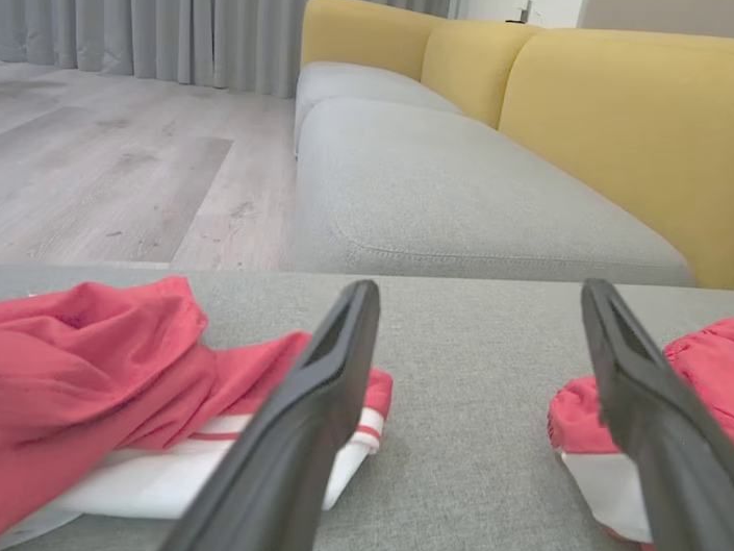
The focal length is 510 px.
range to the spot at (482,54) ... 1.783 metres
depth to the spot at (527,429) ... 0.270 metres
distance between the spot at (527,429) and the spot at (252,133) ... 2.389 metres
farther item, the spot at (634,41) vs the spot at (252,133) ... The spot at (252,133)
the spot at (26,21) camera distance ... 3.249 metres
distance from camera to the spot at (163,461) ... 0.226 metres
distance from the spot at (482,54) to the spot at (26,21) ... 2.840 metres
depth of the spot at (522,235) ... 0.661 metres
